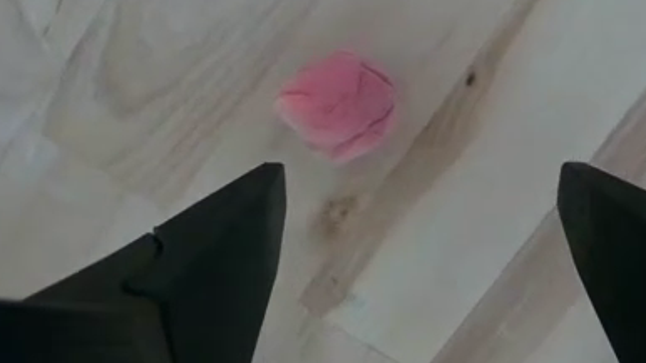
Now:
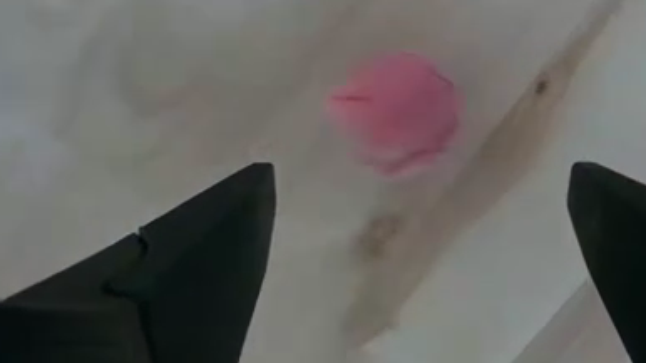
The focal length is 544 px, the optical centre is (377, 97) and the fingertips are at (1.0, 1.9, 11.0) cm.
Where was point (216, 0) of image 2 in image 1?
[182, 11]
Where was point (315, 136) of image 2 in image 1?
[269, 128]
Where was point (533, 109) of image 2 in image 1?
[464, 99]
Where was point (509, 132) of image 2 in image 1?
[445, 119]
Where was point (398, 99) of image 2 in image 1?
[341, 92]
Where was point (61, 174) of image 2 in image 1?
[50, 170]
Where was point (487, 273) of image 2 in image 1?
[432, 246]
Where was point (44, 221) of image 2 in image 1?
[36, 213]
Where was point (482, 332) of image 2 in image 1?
[431, 300]
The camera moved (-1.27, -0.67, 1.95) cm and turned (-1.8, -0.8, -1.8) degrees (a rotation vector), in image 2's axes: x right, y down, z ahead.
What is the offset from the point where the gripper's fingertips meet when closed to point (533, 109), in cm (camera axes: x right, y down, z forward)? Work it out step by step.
Match in image 1: (464, 99)
Lens distortion: small
Corrected for the turn = (464, 99) rotated by (1.8, 0.8, 1.8) degrees = (472, 85)
Shift in x = 472 - 533 = -61 px
Pixels from centre = 472 - 377 = 95 px
Depth = (focal length * move right - pixels from centre * move ahead) / shift = (544 * (-1.27) - 95 * 1.95) / (-61) = (-690.88 - 185.25) / (-61) = -876.13 / (-61) = 14.4 cm
Right of the camera = (x - centre x) * depth / focal length = (533 - 377) * 14.4 / 544 = 4.1 cm
Down from the camera = (y - centre y) * depth / focal length = (109 - 97) * 14.4 / 544 = 0.3 cm
Offset = (right, down, depth) - fingertips = (4.1, 0.3, 14.4) - (1.0, 1.9, 11.0) = (3.1, -1.6, 3.4) cm
Between the fingers? no
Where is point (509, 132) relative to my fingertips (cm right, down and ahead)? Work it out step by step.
Match in image 1: (445, 119)
Lens distortion: small
Corrected for the turn = (445, 119) rotated by (1.8, 0.8, 1.8) degrees = (452, 104)
Shift in x = 452 - 509 = -57 px
Pixels from centre = 452 - 377 = 75 px
Depth = (focal length * move right - pixels from centre * move ahead) / shift = (544 * (-1.27) - 75 * 1.95) / (-57) = (-690.88 - 146.25) / (-57) = -837.13 / (-57) = 14.7 cm
Right of the camera = (x - centre x) * depth / focal length = (509 - 377) * 14.7 / 544 = 3.6 cm
Down from the camera = (y - centre y) * depth / focal length = (132 - 97) * 14.7 / 544 = 0.9 cm
Offset = (right, down, depth) - fingertips = (3.6, 0.9, 14.7) - (1.0, 1.9, 11.0) = (2.6, -1.0, 3.7) cm
Between the fingers? no
